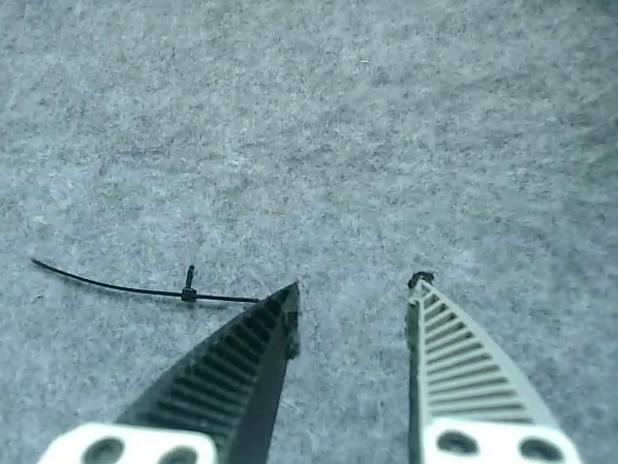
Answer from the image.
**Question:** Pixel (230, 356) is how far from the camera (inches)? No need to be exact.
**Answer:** ~4 inches

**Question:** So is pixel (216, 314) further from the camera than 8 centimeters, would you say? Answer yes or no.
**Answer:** Yes

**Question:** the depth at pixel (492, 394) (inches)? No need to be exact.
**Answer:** ~3 inches

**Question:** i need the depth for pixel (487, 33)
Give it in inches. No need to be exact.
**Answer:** ~7 inches

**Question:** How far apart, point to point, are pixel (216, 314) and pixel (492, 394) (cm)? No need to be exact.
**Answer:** ~11 centimeters

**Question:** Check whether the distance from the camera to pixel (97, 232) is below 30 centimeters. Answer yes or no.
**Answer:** Yes

